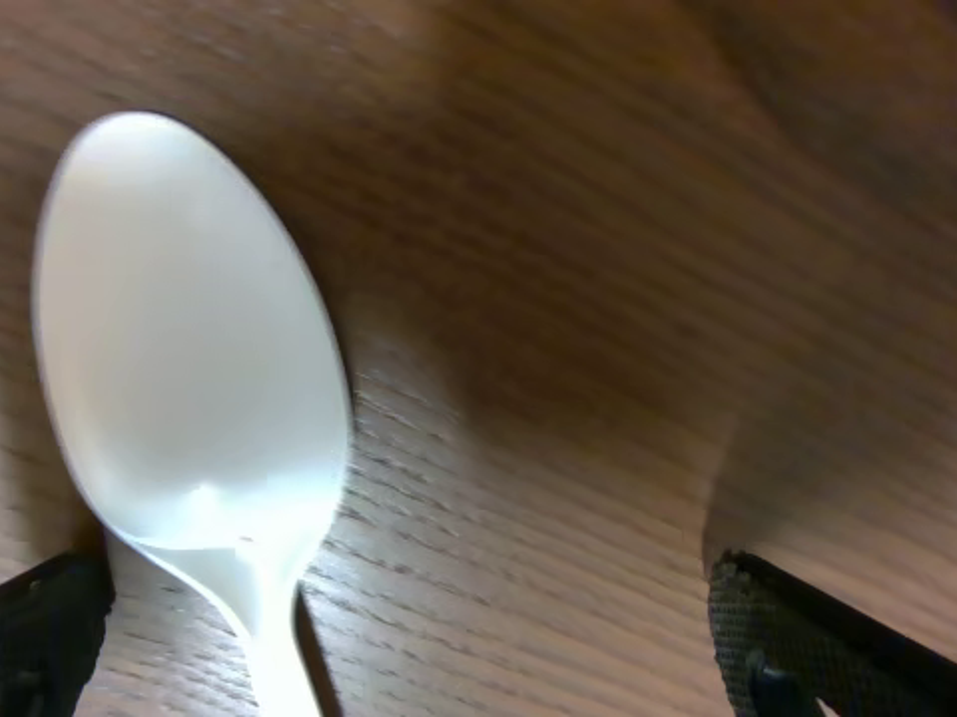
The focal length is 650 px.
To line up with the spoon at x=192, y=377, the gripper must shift left.
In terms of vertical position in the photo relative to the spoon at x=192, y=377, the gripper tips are further down.
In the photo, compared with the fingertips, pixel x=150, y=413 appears higher.
